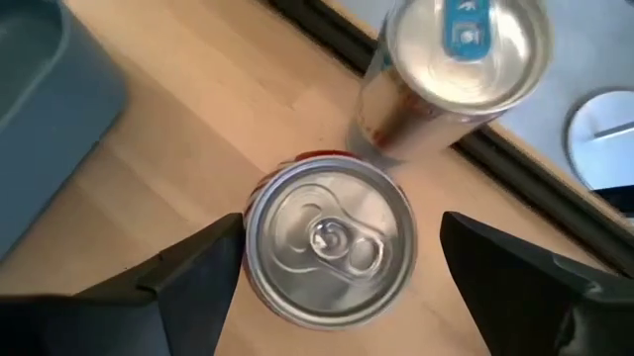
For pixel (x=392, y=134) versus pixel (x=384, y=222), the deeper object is pixel (x=392, y=134).
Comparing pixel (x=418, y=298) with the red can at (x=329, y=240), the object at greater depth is pixel (x=418, y=298).
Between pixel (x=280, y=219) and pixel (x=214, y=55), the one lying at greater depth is pixel (x=214, y=55).
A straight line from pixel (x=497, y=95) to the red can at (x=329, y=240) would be 3 in long.
